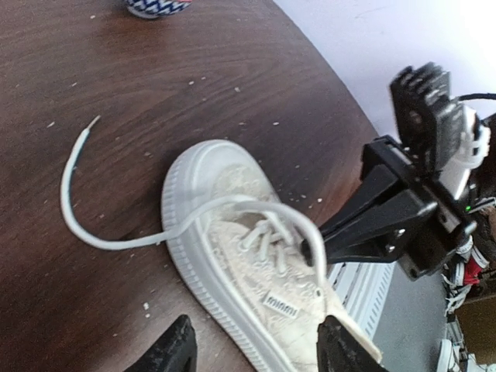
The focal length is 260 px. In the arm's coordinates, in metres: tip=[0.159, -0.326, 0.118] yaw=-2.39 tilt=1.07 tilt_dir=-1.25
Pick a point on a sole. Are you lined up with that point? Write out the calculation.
Sole: pixel (204, 277)
Going straight down, the gripper lands at: (167, 322)
Gap right in the image ≈ 0.014 m
Gap up in the image ≈ 0.034 m
Image right, in the arm's axes = (cos(yaw), sin(yaw)) = (cos(-2.39), sin(-2.39)) = (-0.731, -0.683)
Image up, in the arm's axes = (-sin(yaw), cos(yaw)) = (0.683, -0.731)
Move = gap right · image right + gap up · image up = 0.014 · (-0.731, -0.683) + 0.034 · (0.683, -0.731) = (0.013, -0.034) m
New position = tip + move = (0.159, -0.326) + (0.013, -0.034) = (0.172, -0.360) m
Distance to move = √(0.013² + (-0.034)²) = 0.036 m
Lined up (within 0.02 m)? 0.036 ≥ 0.02, so no
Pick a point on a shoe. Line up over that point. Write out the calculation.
Shoe: pixel (233, 239)
Going straight down, the gripper lands at: (167, 322)
Gap right in the image ≈ 0.025 m
Gap up in the image ≈ 0.059 m
Image right, in the arm's axes = (cos(yaw), sin(yaw)) = (cos(-2.39), sin(-2.39)) = (-0.731, -0.683)
Image up, in the arm's axes = (-sin(yaw), cos(yaw)) = (0.683, -0.731)
Move = gap right · image right + gap up · image up = 0.025 · (-0.731, -0.683) + 0.059 · (0.683, -0.731) = (0.022, -0.060) m
New position = tip + move = (0.159, -0.326) + (0.022, -0.060) = (0.181, -0.386) m
Distance to move = √(0.022² + (-0.060)²) = 0.064 m
Lined up before the move (within 0.02 m)? 0.064 ≥ 0.02, so no
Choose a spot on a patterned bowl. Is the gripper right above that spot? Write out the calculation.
Patterned bowl: pixel (149, 9)
Going straight down, the gripper lands at: (167, 322)
Gap right in the image ≈ -0.103 m
Gap up in the image ≈ 0.296 m
Image right, in the arm's axes = (cos(yaw), sin(yaw)) = (cos(-2.39), sin(-2.39)) = (-0.731, -0.683)
Image up, in the arm's axes = (-sin(yaw), cos(yaw)) = (0.683, -0.731)
Move = gap right · image right + gap up · image up = -0.103 · (-0.731, -0.683) + 0.296 · (0.683, -0.731) = (0.277, -0.146) m
New position = tip + move = (0.159, -0.326) + (0.277, -0.146) = (0.436, -0.472) m
Distance to move = √(0.277² + (-0.146)²) = 0.313 m
Lined up (within 0.02 m)? 0.313 ≥ 0.02, so no
